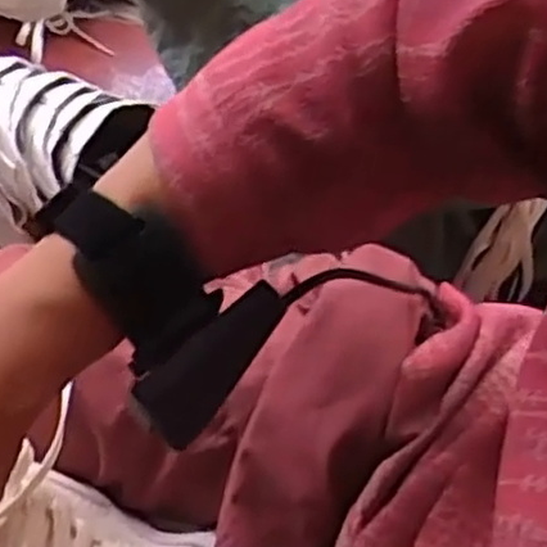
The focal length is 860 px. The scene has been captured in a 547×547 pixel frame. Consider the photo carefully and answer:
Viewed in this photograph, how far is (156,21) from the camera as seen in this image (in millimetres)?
686

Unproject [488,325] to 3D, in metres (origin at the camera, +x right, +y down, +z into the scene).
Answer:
(0.113, 0.026, 0.457)

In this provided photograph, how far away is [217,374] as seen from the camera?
0.337 m

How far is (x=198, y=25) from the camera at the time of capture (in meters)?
0.663

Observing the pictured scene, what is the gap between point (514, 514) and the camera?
0.285 m

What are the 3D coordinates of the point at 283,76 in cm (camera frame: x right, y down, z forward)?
(0.4, -7.2, 30.9)

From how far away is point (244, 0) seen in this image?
0.651 m

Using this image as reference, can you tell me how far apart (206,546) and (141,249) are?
0.583 feet

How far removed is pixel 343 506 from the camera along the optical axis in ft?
1.349

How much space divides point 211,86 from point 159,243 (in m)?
0.061

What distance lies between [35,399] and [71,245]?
0.054 meters

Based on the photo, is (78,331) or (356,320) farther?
(356,320)

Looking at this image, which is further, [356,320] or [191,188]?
[356,320]

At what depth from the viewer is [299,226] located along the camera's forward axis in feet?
1.098

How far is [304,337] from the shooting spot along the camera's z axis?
1.445 ft

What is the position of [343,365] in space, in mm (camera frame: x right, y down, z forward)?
(35, 46, 446)

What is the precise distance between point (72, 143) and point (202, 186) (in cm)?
60.4

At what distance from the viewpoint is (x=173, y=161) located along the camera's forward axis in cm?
30.4

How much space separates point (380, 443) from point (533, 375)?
0.427ft

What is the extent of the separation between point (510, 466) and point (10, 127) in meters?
0.707
